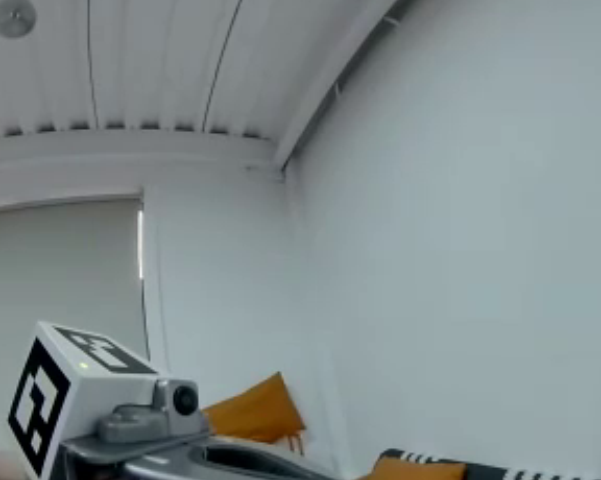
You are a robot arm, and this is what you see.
- Pick the nearer of the surface at (453, 284) and the surface at (301, 293).
- the surface at (453, 284)
- Camera distance of the surface at (595, 320)?
- 55 cm
- Tell me the distance between the camera and the surface at (343, 61).
- 187 cm
- Find the distance between the surface at (193, 203) and the camera.
- 234 cm
- Can you tell me whether the surface at (207, 155) or the surface at (537, 172) is closer to the camera?
- the surface at (537, 172)
